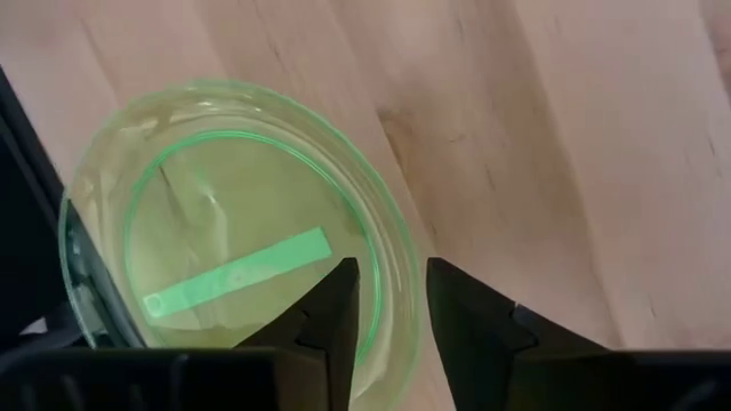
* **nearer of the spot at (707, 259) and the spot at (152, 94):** The spot at (707, 259).
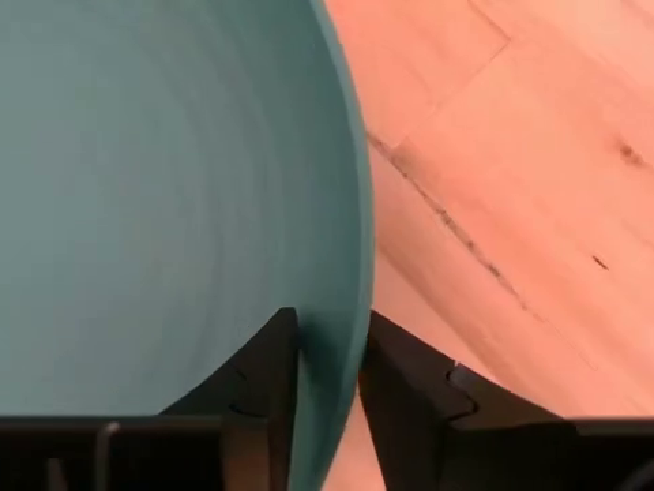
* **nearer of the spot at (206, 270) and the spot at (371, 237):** The spot at (371, 237).
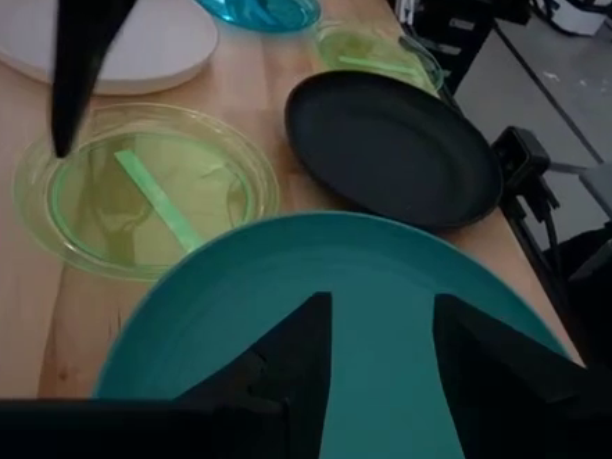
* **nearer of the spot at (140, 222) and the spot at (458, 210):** The spot at (140, 222).
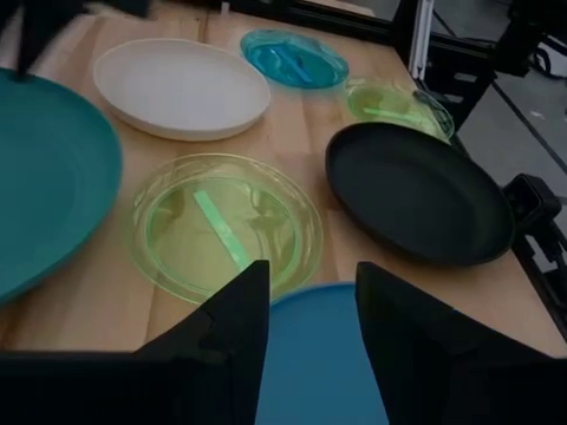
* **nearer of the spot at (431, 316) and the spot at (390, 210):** The spot at (431, 316).
